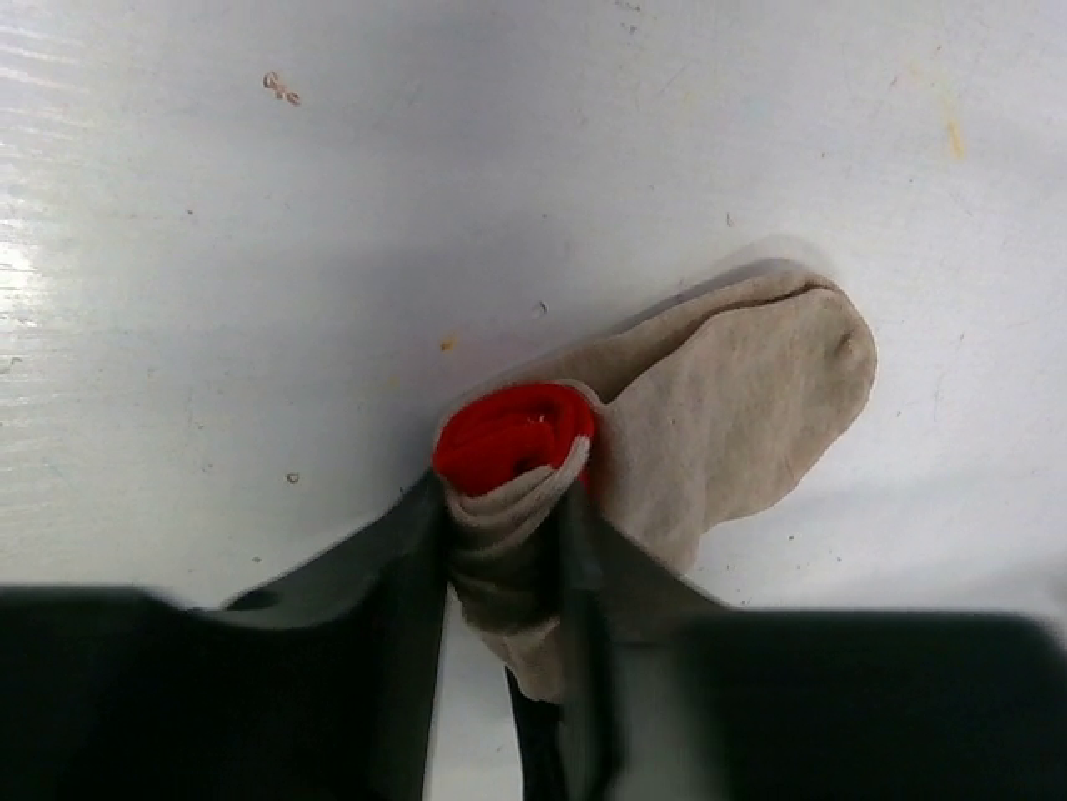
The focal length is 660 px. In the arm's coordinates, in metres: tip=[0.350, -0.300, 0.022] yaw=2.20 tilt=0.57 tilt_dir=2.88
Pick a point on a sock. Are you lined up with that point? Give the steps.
Sock: at (721, 396)
Going straight down, the gripper lands at: (486, 456)
Gap right in the picture: about 0.056 m
Gap up in the picture: about 0.011 m
Picture right, in the arm's axes = (cos(yaw), sin(yaw)) = (cos(2.20), sin(2.20)) = (-0.589, 0.808)
Picture up, in the arm's axes = (-sin(yaw), cos(yaw)) = (-0.808, -0.589)
Move = gap right * picture right + gap up * picture up = 0.056 * (-0.589, 0.808) + 0.011 * (-0.808, -0.589) = (-0.042, 0.039) m
Goal = tip + move = (0.350, -0.300) + (-0.042, 0.039) = (0.308, -0.261) m
Length of the move = sqrt((-0.042)^2 + 0.039^2) = 0.057 m
Lined up (within 0.02 m)? 0.057 >= 0.02, so no
